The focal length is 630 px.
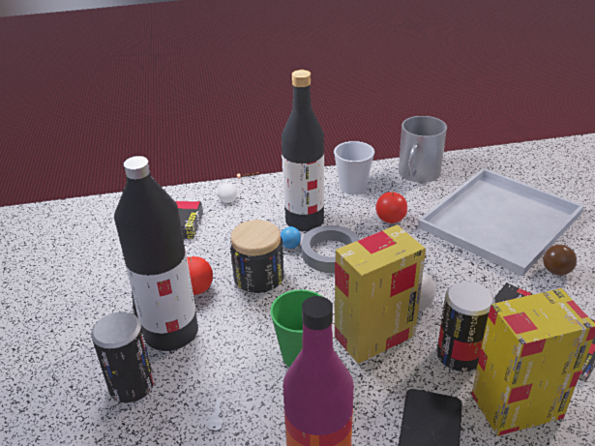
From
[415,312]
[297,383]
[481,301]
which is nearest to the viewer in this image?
[297,383]

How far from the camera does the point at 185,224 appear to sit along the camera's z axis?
1.169 metres

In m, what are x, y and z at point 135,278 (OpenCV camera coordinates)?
(-0.228, 0.078, 0.877)

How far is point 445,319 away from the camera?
0.880 metres

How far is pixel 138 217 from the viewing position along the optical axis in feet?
2.682

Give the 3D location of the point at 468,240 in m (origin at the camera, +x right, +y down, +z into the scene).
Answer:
(0.305, 0.031, 1.128)

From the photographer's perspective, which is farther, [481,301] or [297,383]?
[481,301]

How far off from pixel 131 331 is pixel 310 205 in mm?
447

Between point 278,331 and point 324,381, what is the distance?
25.3 cm

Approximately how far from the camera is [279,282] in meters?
1.062

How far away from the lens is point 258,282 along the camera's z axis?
1037 millimetres

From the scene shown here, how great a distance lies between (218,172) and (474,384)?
2232mm

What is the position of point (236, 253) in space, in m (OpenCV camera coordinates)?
(-0.099, 0.050, 1.019)

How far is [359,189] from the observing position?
4.199ft

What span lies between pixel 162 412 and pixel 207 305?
0.215 m

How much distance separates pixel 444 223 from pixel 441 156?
0.171 m

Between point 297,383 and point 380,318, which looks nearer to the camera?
point 297,383

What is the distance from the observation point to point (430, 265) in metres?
1.105

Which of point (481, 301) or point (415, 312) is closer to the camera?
point (481, 301)

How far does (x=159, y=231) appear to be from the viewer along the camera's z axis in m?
0.830

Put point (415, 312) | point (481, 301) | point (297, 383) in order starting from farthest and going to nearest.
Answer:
point (415, 312)
point (481, 301)
point (297, 383)

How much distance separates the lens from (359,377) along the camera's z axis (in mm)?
911

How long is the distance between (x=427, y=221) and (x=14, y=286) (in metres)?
0.758
